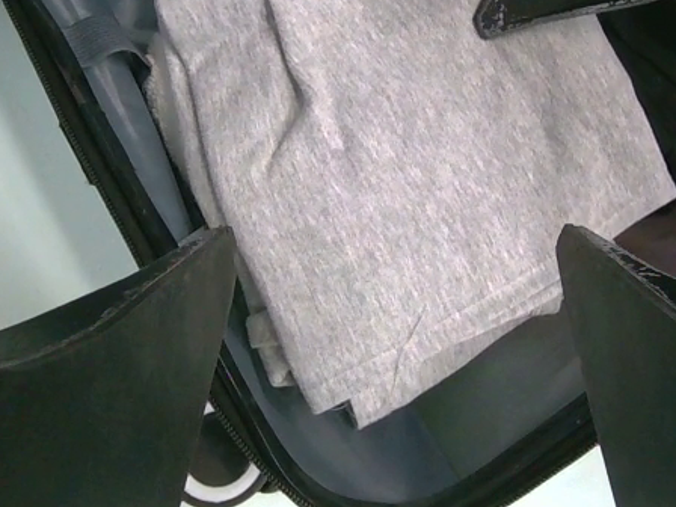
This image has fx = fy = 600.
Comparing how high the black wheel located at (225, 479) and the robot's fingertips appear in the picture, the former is lower.
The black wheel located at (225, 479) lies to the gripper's left.
